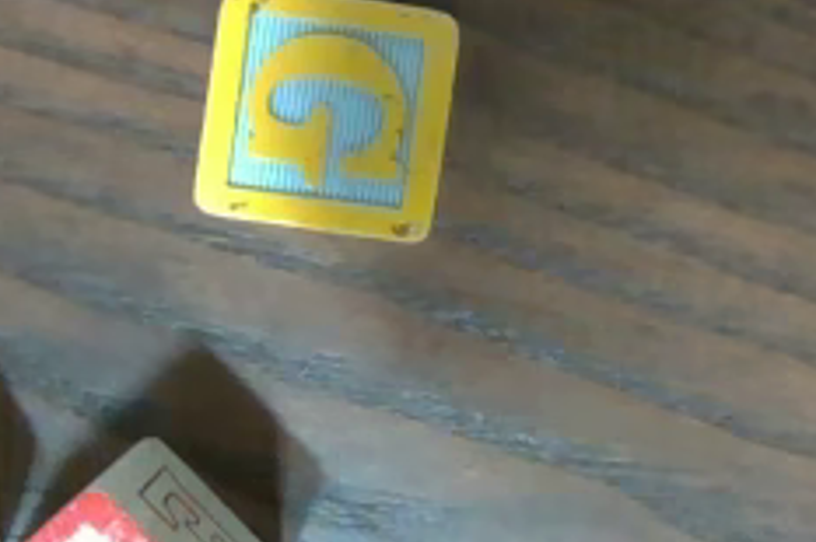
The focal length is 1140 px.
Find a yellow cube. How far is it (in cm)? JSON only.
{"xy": [334, 64], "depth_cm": 14.4}
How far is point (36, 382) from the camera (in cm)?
17.1
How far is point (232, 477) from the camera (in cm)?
17.5
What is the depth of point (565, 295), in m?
0.180
